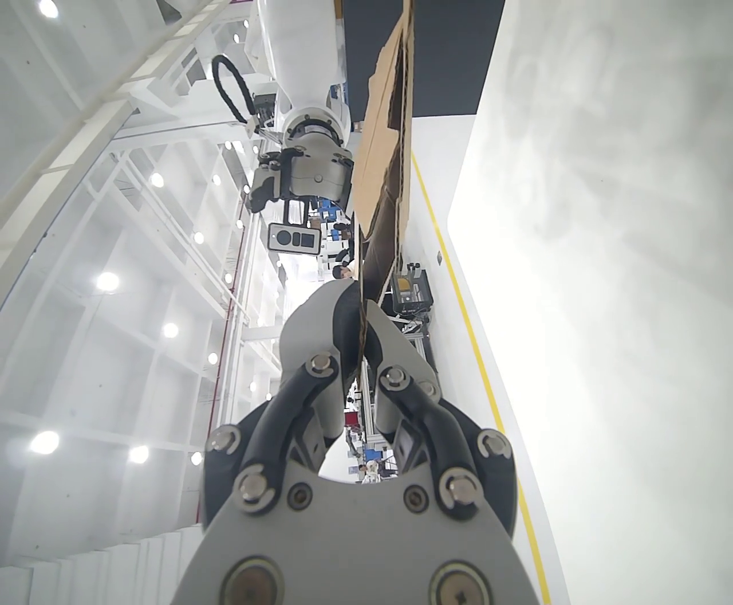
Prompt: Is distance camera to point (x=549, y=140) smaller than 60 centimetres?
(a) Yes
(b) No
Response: a

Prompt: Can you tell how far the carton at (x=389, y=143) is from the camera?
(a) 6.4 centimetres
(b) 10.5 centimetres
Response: b

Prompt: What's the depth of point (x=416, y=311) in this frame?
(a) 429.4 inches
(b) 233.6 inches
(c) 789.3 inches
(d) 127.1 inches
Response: d

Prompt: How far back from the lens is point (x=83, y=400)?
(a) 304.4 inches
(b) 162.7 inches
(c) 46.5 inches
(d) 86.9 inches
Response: b

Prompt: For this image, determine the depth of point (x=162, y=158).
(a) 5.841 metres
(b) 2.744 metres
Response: a

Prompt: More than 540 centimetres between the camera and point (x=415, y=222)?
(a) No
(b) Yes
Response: a

